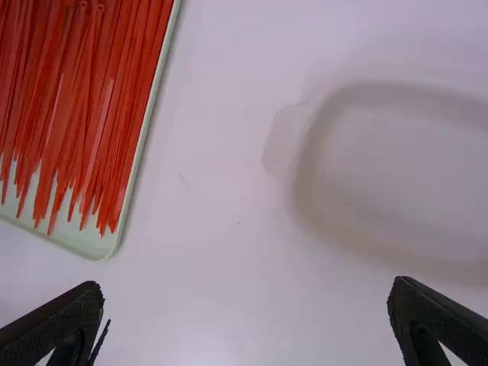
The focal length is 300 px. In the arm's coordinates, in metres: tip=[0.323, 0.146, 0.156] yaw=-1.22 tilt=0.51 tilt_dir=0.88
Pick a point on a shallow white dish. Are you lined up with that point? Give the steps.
Shallow white dish: at (389, 171)
Going straight down, the gripper lands at: (303, 220)
Error right in the image ≈ 0.074 m
Error up in the image ≈ 0.044 m
Image right, in the arm's axes = (cos(yaw), sin(yaw)) = (cos(-1.22), sin(-1.22)) = (0.344, -0.939)
Image up, in the arm's axes = (-sin(yaw), cos(yaw)) = (0.939, 0.344)
Move = error right × image right + error up × image up = 0.074 × (0.344, -0.939) + 0.044 × (0.939, 0.344) = (0.067, -0.054) m
Goal = tip + move = (0.323, 0.146) + (0.067, -0.054) = (0.390, 0.092) m
Distance to move = √(0.067² + (-0.054)²) = 0.086 m
Lined up (within 0.02 m)? 0.086 ≥ 0.02, so no
